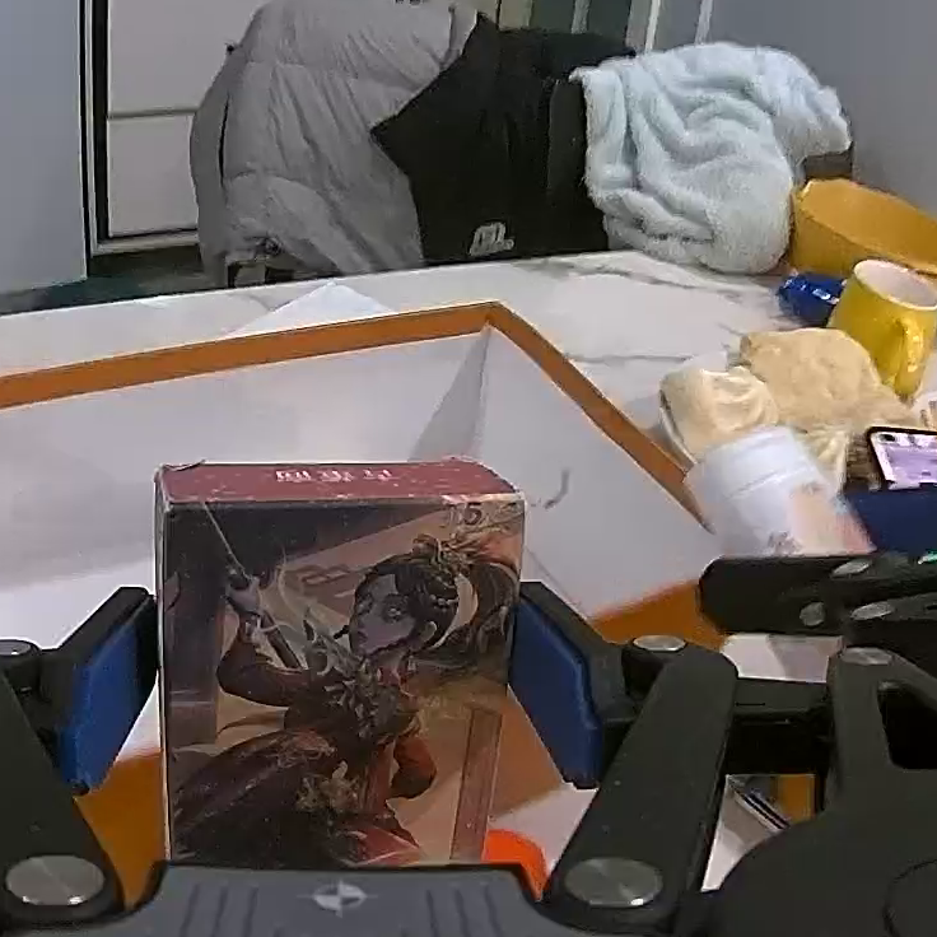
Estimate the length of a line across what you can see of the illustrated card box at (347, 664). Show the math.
Real span ≈ 4.9 cm
Edges: (162, 667), (505, 663)
Span in the image = sqrt((505 - 162)^2 + (667 - 663)^2) = 343 px
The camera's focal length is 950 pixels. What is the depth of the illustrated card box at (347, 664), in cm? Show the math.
Depth = focal length * real span / span in the image = 950 * 4.9 / 343 = 13.6 cm
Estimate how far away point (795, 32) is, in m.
1.168
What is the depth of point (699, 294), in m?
0.800
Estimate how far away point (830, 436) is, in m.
0.516
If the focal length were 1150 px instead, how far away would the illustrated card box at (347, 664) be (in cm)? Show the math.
Depth = focal length * real span / span in the image = 1150 * 4.9 / 343 = 16.4 cm
